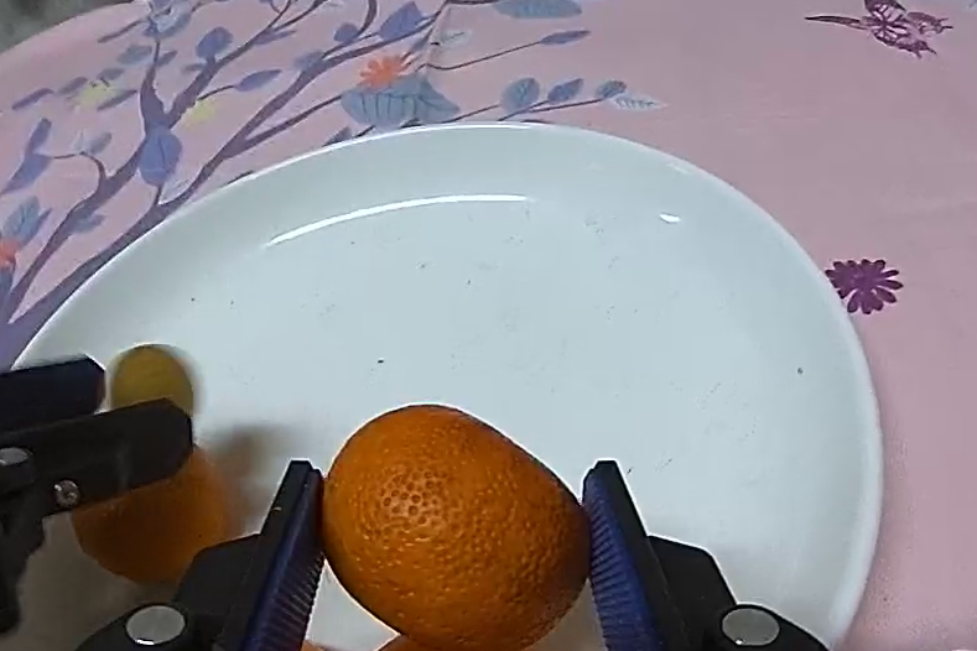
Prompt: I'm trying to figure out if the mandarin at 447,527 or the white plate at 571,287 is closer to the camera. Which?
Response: It looks like the mandarin is nearer.

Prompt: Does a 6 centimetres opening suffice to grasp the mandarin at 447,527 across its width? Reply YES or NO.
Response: YES

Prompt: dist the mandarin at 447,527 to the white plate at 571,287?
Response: Best guess: 147 millimetres.

